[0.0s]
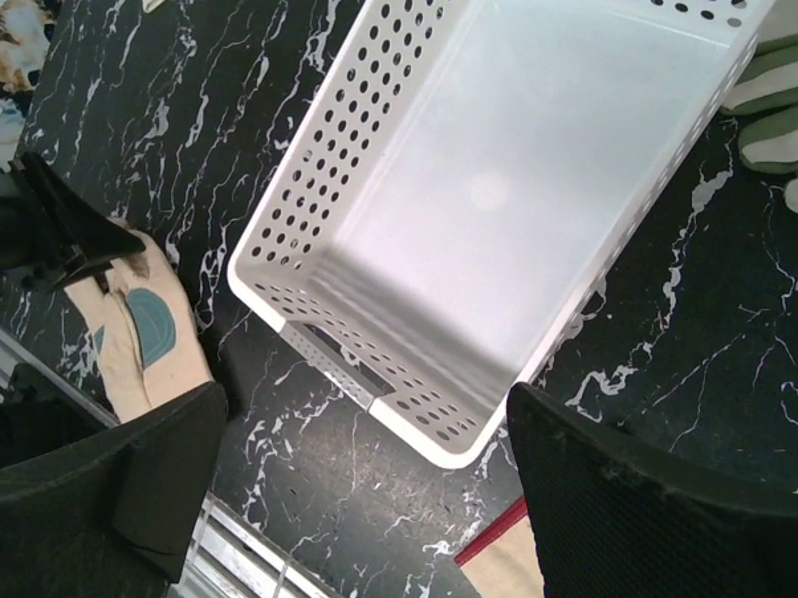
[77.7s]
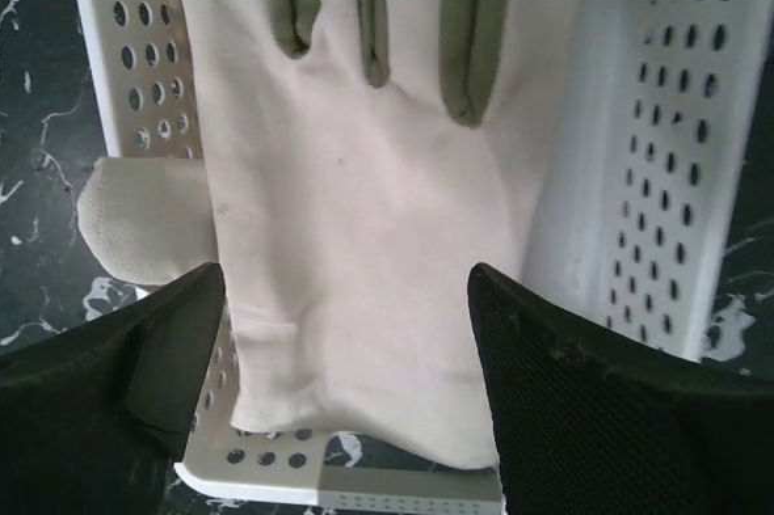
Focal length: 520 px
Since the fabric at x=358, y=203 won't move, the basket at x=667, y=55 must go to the left in the image to meet it.
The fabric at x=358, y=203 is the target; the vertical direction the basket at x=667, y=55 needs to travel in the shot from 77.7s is down.
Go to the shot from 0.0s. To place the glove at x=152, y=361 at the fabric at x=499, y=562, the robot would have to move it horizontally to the right in the image.
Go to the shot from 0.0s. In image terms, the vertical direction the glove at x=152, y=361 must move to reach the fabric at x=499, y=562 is down.
